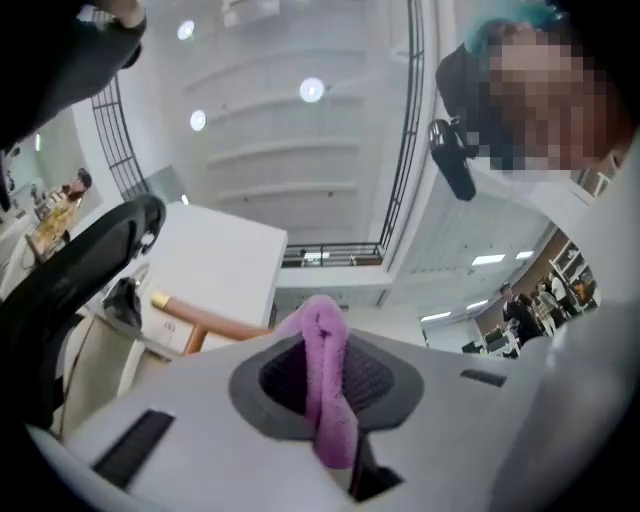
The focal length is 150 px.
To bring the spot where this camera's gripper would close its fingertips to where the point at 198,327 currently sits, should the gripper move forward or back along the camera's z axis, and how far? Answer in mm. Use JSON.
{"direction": "forward", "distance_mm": 30}

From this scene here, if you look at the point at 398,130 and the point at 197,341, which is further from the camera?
the point at 398,130

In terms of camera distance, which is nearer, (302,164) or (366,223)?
(302,164)

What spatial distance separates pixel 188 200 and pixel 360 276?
5510 mm

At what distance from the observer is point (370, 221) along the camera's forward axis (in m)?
5.13

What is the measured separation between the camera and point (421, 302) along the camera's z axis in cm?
366.4

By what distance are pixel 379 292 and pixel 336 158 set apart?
13.168ft

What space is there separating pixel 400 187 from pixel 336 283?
85.66 inches

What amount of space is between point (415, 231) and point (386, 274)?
1.12m

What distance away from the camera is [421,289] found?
10.316 ft

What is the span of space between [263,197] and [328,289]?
4.08m

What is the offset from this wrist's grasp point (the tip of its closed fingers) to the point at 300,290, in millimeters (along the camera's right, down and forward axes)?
(-376, 587, 2632)

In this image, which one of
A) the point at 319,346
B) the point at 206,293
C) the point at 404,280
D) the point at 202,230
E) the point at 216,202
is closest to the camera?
the point at 319,346

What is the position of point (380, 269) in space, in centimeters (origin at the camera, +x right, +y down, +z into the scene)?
(120.4, 26.8, 288.4)

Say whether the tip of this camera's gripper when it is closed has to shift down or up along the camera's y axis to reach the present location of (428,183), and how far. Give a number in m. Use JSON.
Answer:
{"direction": "up", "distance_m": 0.950}

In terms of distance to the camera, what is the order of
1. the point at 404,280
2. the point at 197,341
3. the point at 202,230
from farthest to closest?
the point at 404,280, the point at 202,230, the point at 197,341

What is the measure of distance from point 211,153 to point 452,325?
35.993ft

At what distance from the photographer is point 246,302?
93.4 centimetres

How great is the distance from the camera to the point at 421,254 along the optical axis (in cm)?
239.4

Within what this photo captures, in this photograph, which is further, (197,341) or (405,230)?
(405,230)

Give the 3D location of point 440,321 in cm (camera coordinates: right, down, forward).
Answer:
(474.0, 258.4, 473.7)

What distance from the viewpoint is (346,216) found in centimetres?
532.8

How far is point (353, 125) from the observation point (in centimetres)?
340.4

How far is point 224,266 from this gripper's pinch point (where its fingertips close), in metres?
1.35

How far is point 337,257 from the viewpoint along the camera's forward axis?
3547 millimetres

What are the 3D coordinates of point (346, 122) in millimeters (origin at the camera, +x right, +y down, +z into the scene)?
(733, -3750, 3363)

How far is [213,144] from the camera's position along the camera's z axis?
363.2cm
